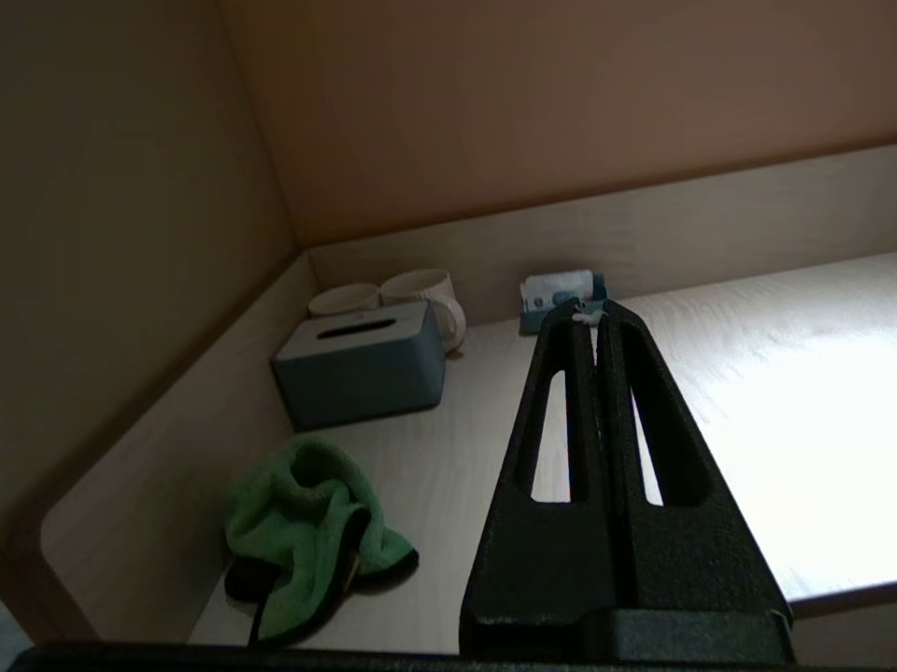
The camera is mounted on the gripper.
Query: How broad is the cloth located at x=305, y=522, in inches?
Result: 5.4 in, roughly.
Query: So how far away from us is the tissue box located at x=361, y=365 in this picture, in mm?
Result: Somewhere near 629 mm.
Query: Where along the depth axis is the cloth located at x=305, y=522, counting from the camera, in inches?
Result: It's 17.9 in away.
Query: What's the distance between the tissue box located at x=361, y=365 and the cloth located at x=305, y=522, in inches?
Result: I get 8.2 in.
